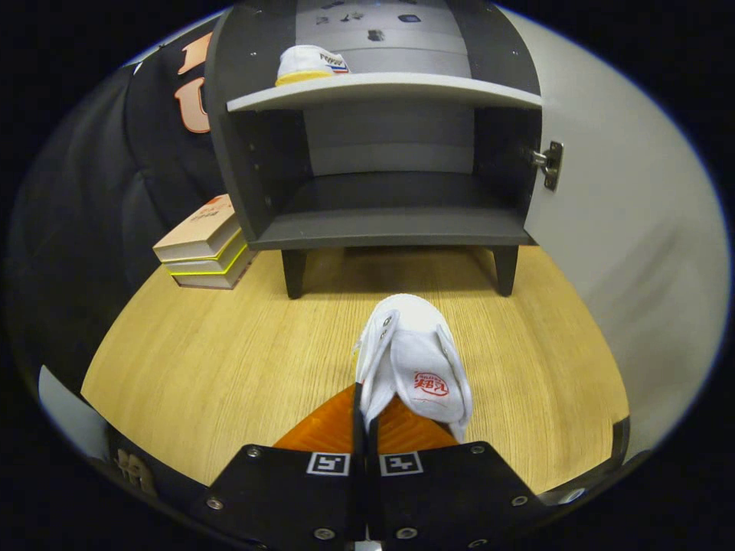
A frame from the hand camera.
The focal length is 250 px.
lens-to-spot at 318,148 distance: 16.7in
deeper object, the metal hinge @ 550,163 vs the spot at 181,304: the spot at 181,304
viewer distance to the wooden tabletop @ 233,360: 10.2in
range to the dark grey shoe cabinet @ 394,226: 10.4in
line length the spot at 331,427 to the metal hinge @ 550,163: 11.9in
